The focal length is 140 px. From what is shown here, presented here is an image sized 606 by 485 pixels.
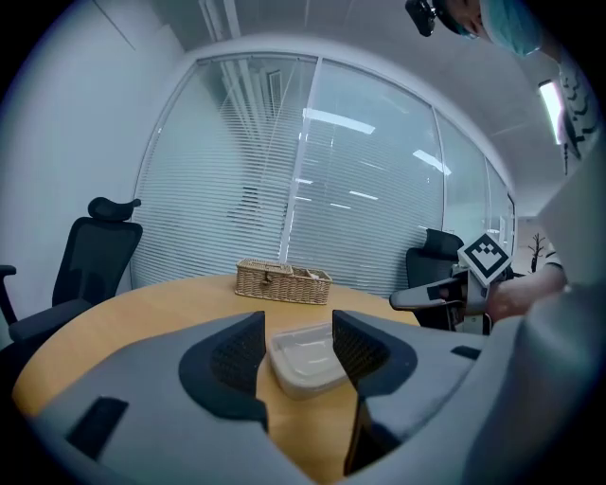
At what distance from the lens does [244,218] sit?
2.336 ft

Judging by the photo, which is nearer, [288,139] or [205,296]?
[205,296]

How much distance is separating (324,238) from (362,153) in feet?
1.859

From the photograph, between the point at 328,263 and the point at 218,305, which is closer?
the point at 218,305

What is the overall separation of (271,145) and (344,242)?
678 millimetres

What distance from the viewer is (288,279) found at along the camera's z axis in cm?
43.6

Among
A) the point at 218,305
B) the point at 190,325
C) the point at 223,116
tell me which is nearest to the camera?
the point at 190,325

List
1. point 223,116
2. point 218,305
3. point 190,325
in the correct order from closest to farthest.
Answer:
point 190,325, point 218,305, point 223,116

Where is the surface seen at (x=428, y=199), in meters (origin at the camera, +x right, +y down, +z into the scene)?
(0.899, -0.305, 0.810)

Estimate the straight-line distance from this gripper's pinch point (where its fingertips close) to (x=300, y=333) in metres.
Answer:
0.183

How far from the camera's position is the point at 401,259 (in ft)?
2.665

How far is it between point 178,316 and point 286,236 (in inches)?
21.94

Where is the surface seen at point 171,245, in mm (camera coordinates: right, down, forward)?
(-782, 23, 680)

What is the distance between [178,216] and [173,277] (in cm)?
36.9

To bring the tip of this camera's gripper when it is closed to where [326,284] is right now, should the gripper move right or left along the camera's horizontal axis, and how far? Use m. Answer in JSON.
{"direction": "right", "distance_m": 0.070}

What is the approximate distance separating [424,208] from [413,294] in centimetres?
98.6

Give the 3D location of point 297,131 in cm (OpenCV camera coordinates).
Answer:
(-2.9, -63.9, 70.5)

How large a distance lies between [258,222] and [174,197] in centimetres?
56.4

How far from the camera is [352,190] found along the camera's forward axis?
29.88 inches

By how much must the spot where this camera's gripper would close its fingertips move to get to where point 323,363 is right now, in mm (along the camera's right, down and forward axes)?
(27, 156, 92)

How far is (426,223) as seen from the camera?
81.9 centimetres

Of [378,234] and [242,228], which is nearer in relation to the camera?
[242,228]

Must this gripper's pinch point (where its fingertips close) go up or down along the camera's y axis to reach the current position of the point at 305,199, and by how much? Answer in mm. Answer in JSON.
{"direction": "up", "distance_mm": 280}

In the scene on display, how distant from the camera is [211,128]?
2.165 ft

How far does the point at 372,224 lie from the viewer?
2.559 ft

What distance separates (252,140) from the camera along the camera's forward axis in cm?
69.0

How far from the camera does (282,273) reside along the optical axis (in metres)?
0.431
